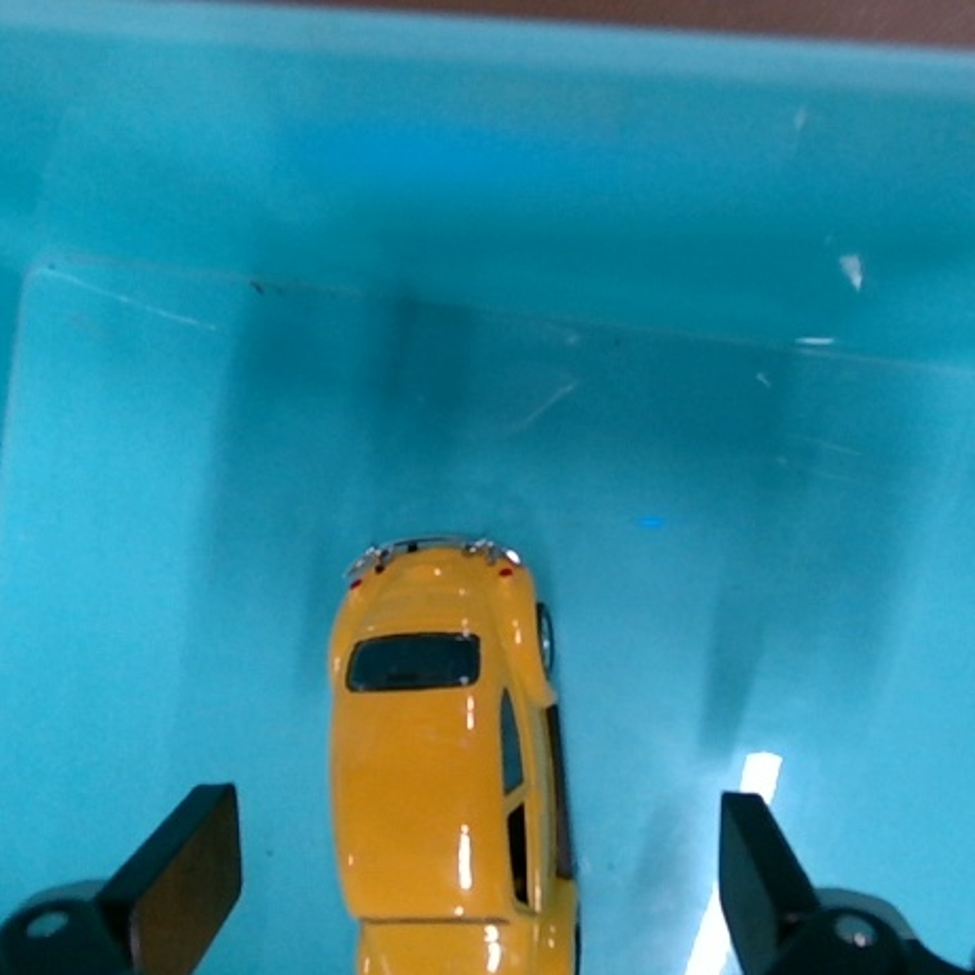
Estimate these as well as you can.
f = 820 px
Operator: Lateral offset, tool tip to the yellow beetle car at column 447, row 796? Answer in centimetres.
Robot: left by 0.6
